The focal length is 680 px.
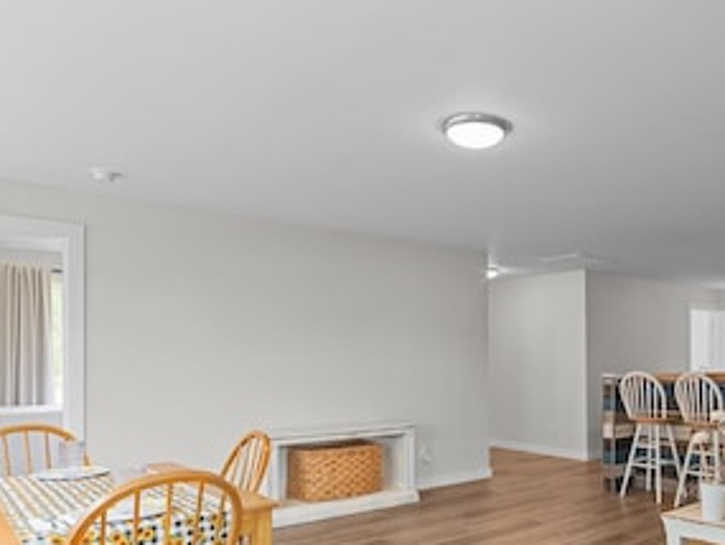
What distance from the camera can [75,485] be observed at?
2.75m

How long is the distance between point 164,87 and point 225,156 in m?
0.92

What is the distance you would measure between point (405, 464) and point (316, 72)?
3.83 metres

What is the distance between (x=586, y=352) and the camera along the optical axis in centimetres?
757

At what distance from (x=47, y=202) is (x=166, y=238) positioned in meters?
0.73

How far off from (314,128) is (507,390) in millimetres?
5972

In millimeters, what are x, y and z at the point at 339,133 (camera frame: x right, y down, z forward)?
(-68, -654, 3543)

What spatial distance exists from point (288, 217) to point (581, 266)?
11.6 feet

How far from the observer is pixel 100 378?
501 centimetres

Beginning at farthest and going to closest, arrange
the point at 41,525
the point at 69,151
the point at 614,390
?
the point at 614,390 > the point at 69,151 > the point at 41,525

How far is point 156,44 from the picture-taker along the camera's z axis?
9.03ft

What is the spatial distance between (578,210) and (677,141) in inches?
60.9

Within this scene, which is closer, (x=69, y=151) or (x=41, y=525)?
(x=41, y=525)

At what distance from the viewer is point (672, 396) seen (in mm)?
5502

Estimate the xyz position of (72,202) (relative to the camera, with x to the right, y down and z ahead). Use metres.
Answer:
(-1.80, -0.40, 5.09)

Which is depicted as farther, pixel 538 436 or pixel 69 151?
pixel 538 436

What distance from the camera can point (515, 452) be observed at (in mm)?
8247

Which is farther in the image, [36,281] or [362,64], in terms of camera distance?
[36,281]

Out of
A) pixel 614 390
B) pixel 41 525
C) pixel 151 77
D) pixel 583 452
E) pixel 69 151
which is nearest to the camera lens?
pixel 41 525

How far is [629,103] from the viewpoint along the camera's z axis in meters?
2.88

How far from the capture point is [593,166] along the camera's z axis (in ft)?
12.5

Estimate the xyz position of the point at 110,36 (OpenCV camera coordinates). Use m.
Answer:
(-0.81, -0.78, 2.72)

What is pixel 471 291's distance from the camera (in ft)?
22.3
